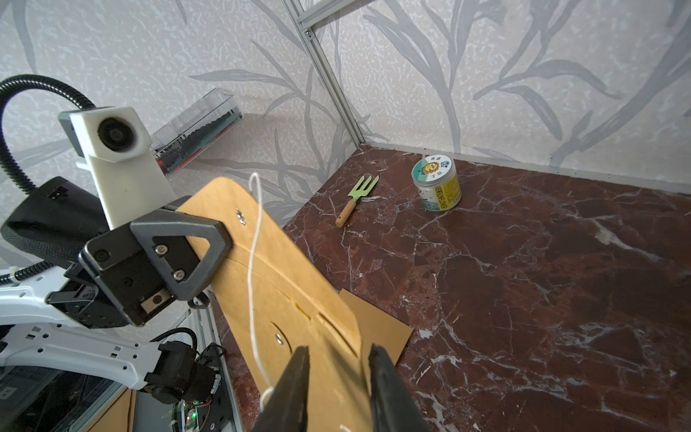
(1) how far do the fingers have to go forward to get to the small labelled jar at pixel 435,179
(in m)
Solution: ~0.396 m.
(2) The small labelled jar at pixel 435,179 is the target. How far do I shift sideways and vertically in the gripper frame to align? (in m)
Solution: Right: 0.188 m and down: 0.062 m.
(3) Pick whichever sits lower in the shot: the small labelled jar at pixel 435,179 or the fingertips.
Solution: The fingertips.
